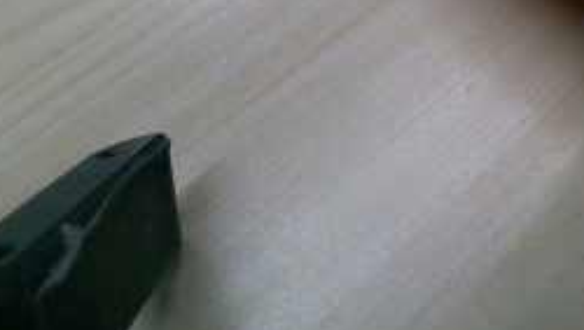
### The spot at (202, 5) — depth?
I'd estimate 12.8 centimetres.

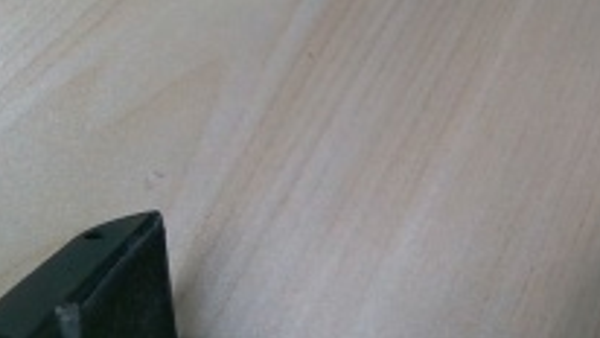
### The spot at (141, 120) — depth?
I'd estimate 12.7 centimetres.

